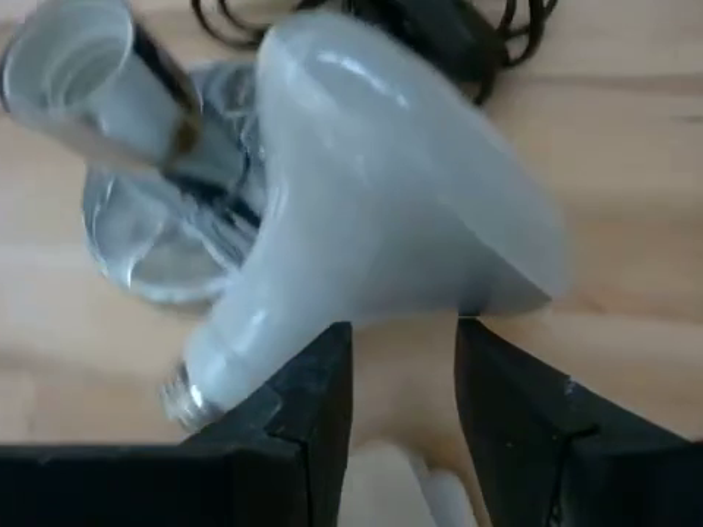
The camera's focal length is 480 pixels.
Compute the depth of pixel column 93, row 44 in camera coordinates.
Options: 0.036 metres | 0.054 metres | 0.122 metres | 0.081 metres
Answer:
0.122 metres
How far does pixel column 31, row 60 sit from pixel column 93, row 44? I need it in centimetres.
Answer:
1.5 centimetres
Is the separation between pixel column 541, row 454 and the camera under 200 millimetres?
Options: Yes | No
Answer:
Yes
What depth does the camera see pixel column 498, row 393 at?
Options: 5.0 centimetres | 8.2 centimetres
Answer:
8.2 centimetres
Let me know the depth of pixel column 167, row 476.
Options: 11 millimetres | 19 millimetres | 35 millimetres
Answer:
35 millimetres
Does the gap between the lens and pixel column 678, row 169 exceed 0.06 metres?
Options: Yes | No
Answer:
Yes
